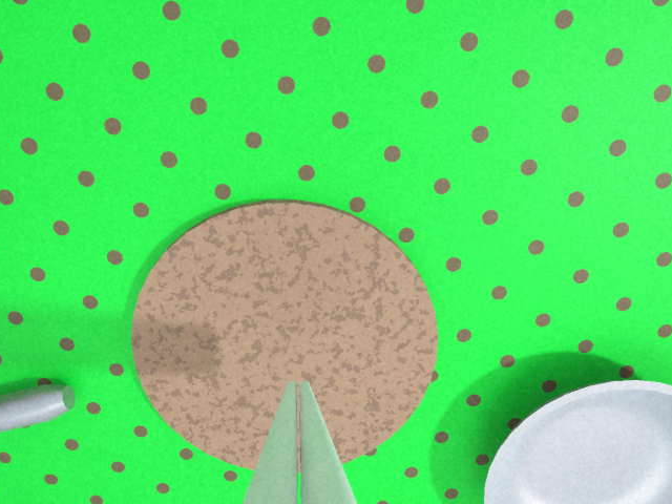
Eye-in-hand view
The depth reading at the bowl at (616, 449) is 8.0in.
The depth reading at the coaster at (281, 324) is 7.1in.
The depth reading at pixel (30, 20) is 5.9in.
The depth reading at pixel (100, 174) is 6.5in.
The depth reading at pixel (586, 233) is 7.1in.
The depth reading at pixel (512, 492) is 8.0in.
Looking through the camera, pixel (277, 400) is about 7.5in away.
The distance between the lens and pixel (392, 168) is 6.7in.
